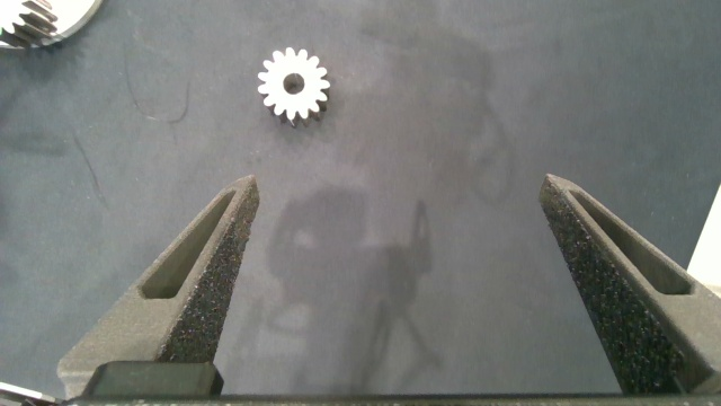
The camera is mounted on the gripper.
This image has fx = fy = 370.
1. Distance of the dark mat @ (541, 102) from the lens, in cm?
Around 30.3 cm.
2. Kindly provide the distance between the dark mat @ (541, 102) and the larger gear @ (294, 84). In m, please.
Around 0.201 m.
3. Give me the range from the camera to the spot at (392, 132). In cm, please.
Around 29.3 cm.
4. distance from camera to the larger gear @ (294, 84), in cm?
Around 27.5 cm.
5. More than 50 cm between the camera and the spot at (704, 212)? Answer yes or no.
No.
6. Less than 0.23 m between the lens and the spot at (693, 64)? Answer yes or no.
No.
